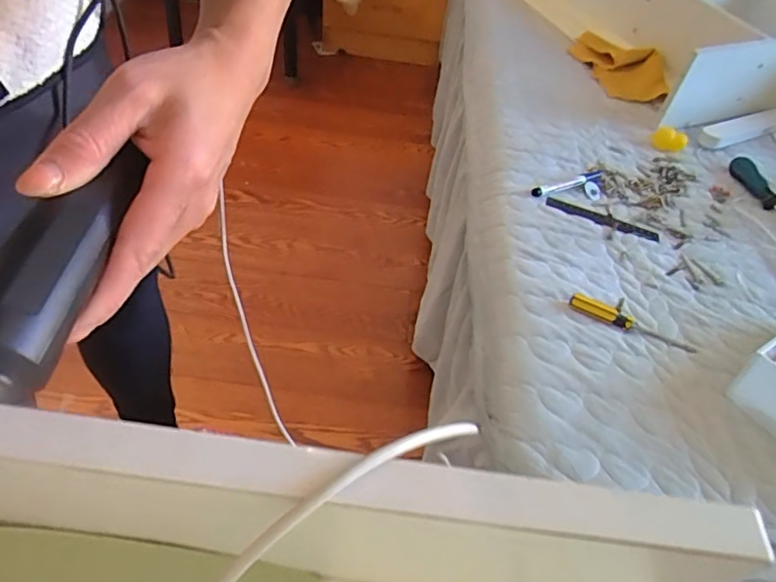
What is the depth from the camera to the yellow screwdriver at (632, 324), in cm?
61.1
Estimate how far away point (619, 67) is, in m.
1.07
